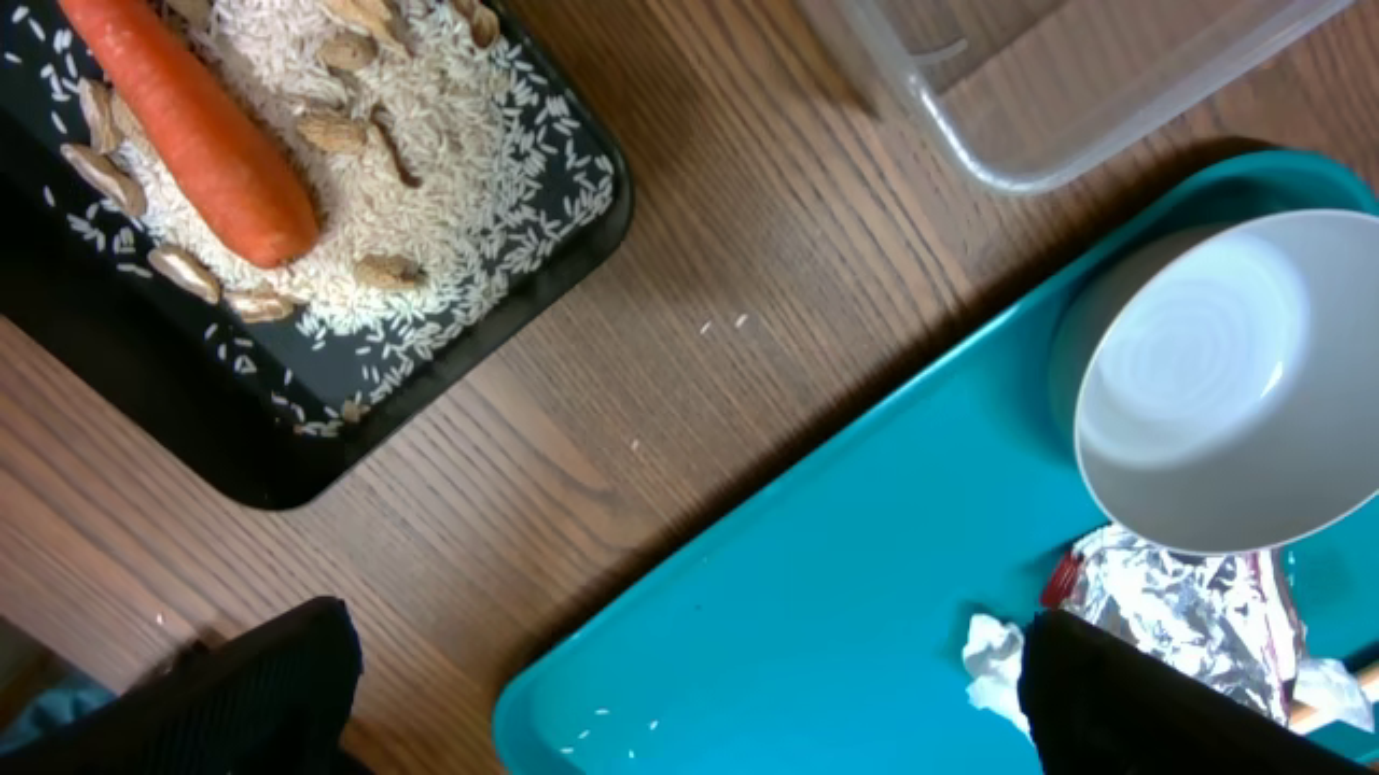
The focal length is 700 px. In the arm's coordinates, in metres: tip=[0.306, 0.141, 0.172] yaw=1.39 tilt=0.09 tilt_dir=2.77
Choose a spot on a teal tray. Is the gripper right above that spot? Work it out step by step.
Teal tray: at (768, 664)
Where the gripper would land: (682, 308)
Error right in the image ~ 0.040 m
Error up in the image ~ -0.168 m
Image right, in the arm's axes = (cos(yaw), sin(yaw)) = (cos(1.39), sin(1.39)) = (0.180, 0.984)
Image up, in the arm's axes = (-sin(yaw), cos(yaw)) = (-0.984, 0.180)
Move = error right * image right + error up * image up = 0.040 * (0.180, 0.984) + (-0.168) * (-0.984, 0.180) = (0.173, 0.009) m
Goal = tip + move = (0.306, 0.141) + (0.173, 0.009) = (0.479, 0.150) m
Distance to move = sqrt(0.173**2 + 0.009**2) = 0.173 m
Lined up (within 0.02 m)? 0.173 >= 0.02, so no
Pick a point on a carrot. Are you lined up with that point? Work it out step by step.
Carrot: at (242, 186)
Where the gripper would land: (682, 308)
Error right in the image ~ -0.135 m
Error up in the image ~ 0.047 m
Image right, in the arm's axes = (cos(yaw), sin(yaw)) = (cos(1.39), sin(1.39)) = (0.180, 0.984)
Image up, in the arm's axes = (-sin(yaw), cos(yaw)) = (-0.984, 0.180)
Move = error right * image right + error up * image up = -0.135 * (0.180, 0.984) + 0.047 * (-0.984, 0.180) = (-0.071, -0.124) m
Goal = tip + move = (0.306, 0.141) + (-0.071, -0.124) = (0.235, 0.017) m
Distance to move = sqrt((-0.071)**2 + (-0.124)**2) = 0.143 m
Lined up (within 0.02 m)? 0.143 >= 0.02, so no
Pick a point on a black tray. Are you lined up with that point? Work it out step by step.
Black tray: at (121, 326)
Where the gripper would land: (682, 308)
Error right in the image ~ -0.198 m
Error up in the image ~ -0.003 m
Image right, in the arm's axes = (cos(yaw), sin(yaw)) = (cos(1.39), sin(1.39)) = (0.180, 0.984)
Image up, in the arm's axes = (-sin(yaw), cos(yaw)) = (-0.984, 0.180)
Move = error right * image right + error up * image up = -0.198 * (0.180, 0.984) + (-0.003) * (-0.984, 0.180) = (-0.033, -0.195) m
Goal = tip + move = (0.306, 0.141) + (-0.033, -0.195) = (0.273, -0.054) m
Distance to move = sqrt((-0.033)**2 + (-0.195)**2) = 0.198 m
Lined up (within 0.02 m)? 0.198 >= 0.02, so no
